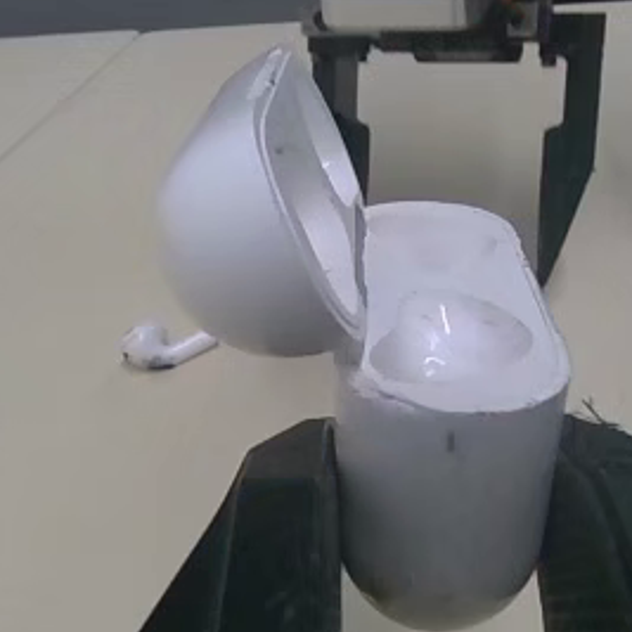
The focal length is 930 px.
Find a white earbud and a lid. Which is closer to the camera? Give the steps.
White earbud: at (147, 351), depth ≈ 29.3 cm
Lid: at (261, 209), depth ≈ 7.4 cm
Compare the depths: 7.4 < 29.3
Closer: lid
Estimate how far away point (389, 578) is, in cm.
8.4
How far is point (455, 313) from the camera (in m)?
0.08
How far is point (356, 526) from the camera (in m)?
0.09
